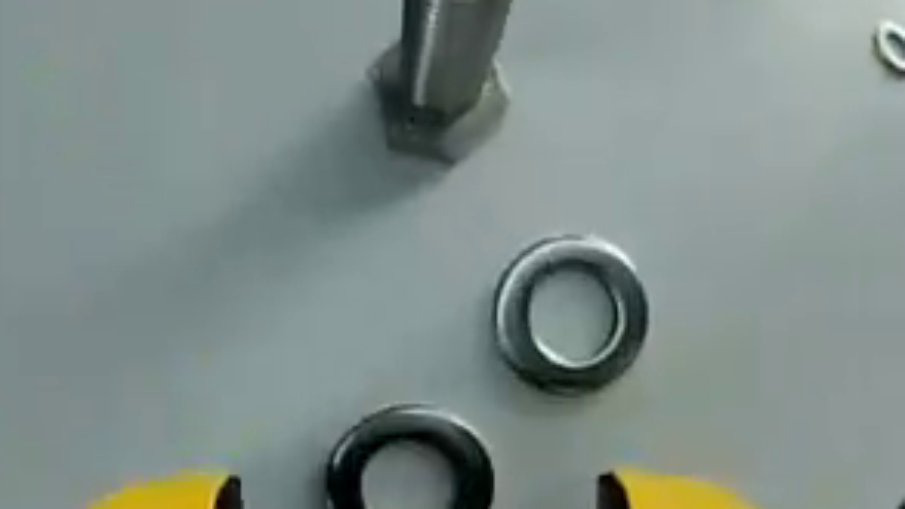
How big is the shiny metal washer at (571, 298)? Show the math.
Real size: about 3.5 cm
Endpoints: (571, 235), (571, 390)
Apparent size = 390 - 235 = 155 px
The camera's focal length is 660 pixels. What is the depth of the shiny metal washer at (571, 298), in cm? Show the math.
Depth = focal length * real size / apparent size = 660 * 3.5 / 155 = 14.9 cm
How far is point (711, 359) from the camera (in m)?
0.145
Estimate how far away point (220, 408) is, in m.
0.136
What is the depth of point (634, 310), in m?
0.144
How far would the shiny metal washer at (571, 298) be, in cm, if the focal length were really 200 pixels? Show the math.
Depth = focal length * real size / apparent size = 200 * 3.5 / 155 = 4.5 cm
